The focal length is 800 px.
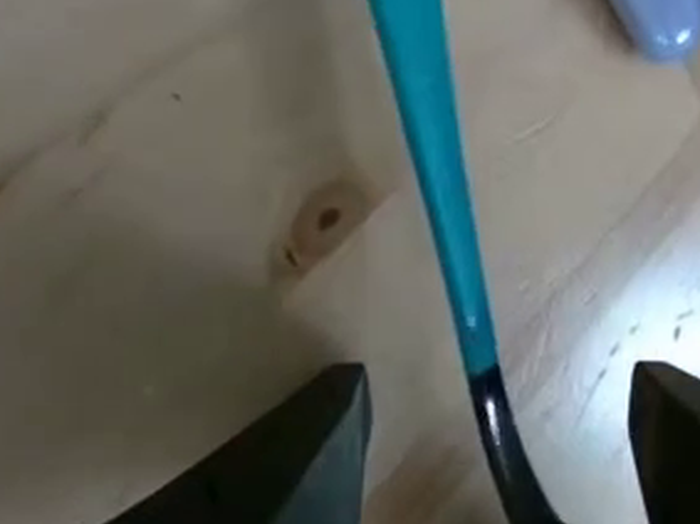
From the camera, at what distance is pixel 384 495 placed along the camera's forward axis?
0.105 m

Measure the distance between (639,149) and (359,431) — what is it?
58 mm

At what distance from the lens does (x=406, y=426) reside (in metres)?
0.105

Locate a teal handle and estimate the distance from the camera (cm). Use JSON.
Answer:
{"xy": [411, 55], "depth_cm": 8.2}

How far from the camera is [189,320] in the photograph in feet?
0.289

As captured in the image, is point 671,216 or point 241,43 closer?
point 241,43

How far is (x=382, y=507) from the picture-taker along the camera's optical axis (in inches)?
4.16

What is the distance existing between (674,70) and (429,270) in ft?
0.163

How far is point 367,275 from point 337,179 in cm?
1.2

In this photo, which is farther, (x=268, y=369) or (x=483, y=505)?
(x=483, y=505)

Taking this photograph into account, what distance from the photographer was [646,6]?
0.338 feet

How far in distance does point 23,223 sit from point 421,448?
56 millimetres

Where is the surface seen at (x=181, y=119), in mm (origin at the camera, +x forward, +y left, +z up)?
(83, 16, 14)

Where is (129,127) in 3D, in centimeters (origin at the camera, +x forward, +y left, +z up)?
(8.1, 2.1, 1.3)

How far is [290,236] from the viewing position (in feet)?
0.300

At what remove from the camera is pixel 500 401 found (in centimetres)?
10.2

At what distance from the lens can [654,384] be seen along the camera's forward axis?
0.102 m
